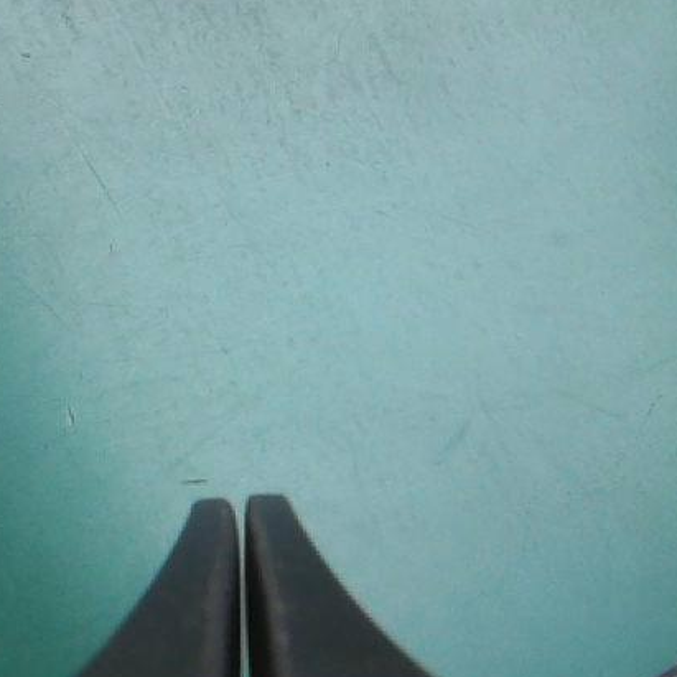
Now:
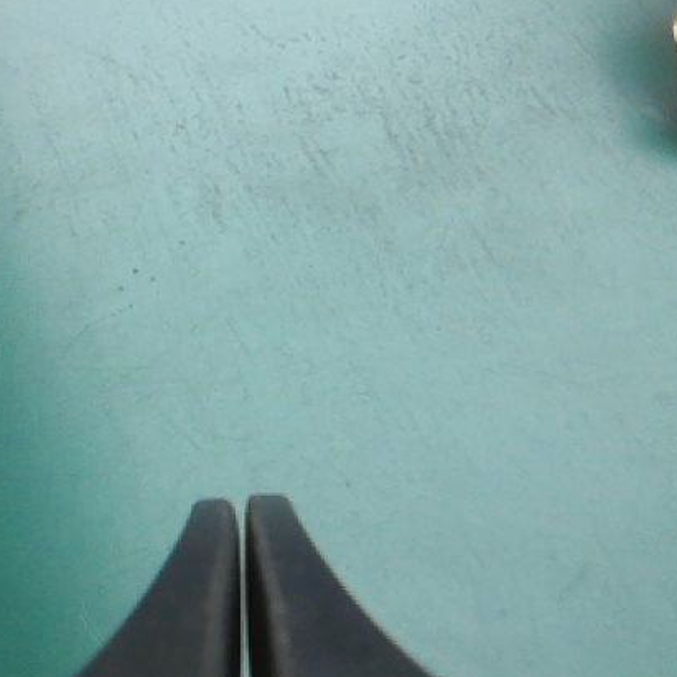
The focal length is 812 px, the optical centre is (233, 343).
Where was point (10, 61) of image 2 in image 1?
out of view
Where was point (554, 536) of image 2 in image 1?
[436, 396]
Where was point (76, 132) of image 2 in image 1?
out of view
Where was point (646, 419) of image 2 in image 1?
[539, 263]
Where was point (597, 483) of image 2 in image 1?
[483, 337]
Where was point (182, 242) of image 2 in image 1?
[27, 56]
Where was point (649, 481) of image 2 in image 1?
[536, 333]
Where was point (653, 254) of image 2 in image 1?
[565, 67]
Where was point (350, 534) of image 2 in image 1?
[226, 406]
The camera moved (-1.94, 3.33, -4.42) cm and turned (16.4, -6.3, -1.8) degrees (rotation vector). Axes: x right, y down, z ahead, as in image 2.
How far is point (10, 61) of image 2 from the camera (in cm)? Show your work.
Match in image 1: out of view, so can't triangulate
Estimated depth ≈ 52.8 cm
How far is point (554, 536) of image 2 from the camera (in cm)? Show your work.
Match in image 1: (436, 396)
Lens distortion: small
Corrected for the turn = (436, 396) rotated by (-16.4, 6.3, 1.8) degrees = (546, 656)
Parallax in y = 656 - 536 = 120 px
Pixels from centre = 656 - 343 = 313 px
Depth = (focal length · move down - pixels from centre · move ahead) / parallax = (812 · 3.33 - 313 · (-4.42)) / 120 = (2703.96 - (-1383.46)) / 120 = 4087.42 / 120 = 34.1 cm
